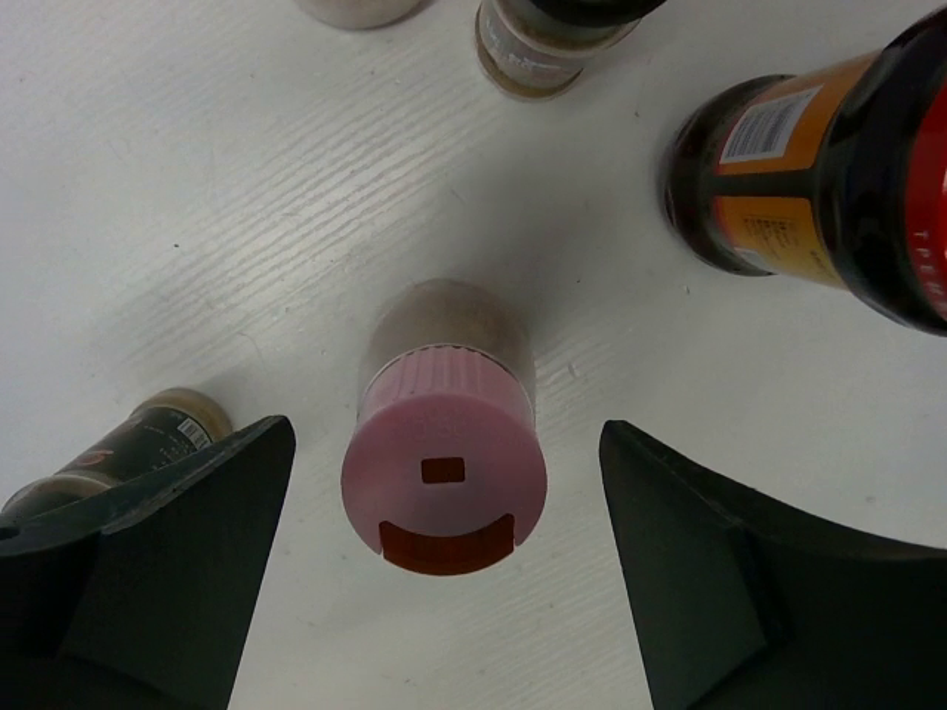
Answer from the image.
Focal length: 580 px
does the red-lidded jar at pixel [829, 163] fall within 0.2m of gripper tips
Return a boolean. true
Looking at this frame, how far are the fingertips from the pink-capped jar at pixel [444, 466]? Roughly 0.024m.
